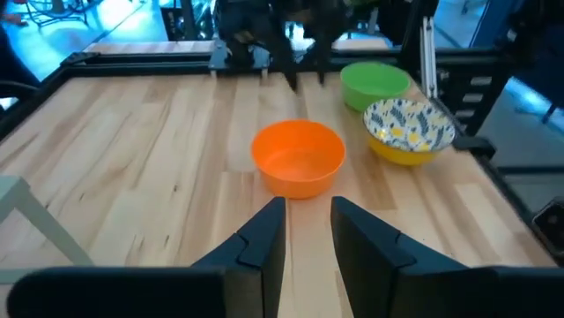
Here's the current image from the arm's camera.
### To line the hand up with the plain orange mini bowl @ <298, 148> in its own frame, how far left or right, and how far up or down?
Right by 0.009 metres, then down by 0.070 metres

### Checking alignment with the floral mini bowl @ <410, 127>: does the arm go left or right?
Right

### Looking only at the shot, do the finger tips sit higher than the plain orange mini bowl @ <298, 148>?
No

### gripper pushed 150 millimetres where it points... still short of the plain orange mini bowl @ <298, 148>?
Yes

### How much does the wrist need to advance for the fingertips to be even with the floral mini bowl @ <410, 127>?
About 0.327 metres

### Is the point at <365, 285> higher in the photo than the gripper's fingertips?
No

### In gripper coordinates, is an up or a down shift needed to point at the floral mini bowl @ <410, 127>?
Down

